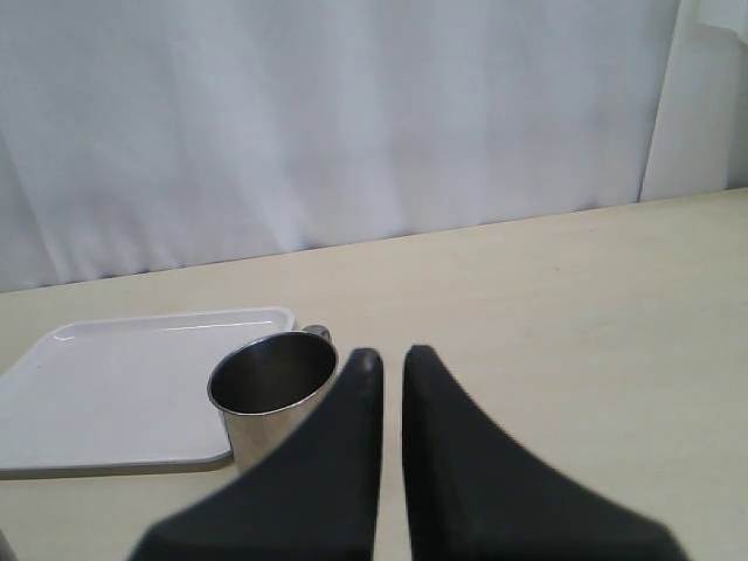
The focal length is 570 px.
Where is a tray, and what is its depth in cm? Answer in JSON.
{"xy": [105, 397], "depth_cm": 50.2}
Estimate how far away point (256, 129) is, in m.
0.658
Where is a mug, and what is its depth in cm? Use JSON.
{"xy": [269, 385], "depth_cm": 40.9}
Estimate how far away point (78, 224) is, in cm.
70.9
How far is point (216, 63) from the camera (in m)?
0.622
